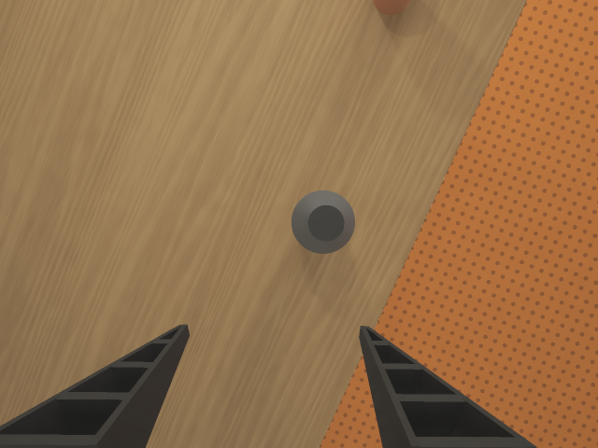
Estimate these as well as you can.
Q1. Check whether the distance from the camera to the bottle near (322, 221) is below 0.5 m. (yes/no)
A1. yes

Q2. Tell me the distance from the camera to point (391, 131).
A2. 0.346 m

Q3. What's the camera's distance to point (362, 248)?
A3. 0.352 m

Q4. Give the 3D distance separating the bottle near (322, 221) and point (79, 343).
A4. 0.440 m

Q5. Tell me how far into the scene point (79, 343) sits, measured from the camera.
A5. 0.375 m

Q6. How far do you reckon point (391, 131) is from point (416, 96)?
A6. 0.059 m

Q7. Depth estimate for point (416, 96), please.
A7. 0.343 m

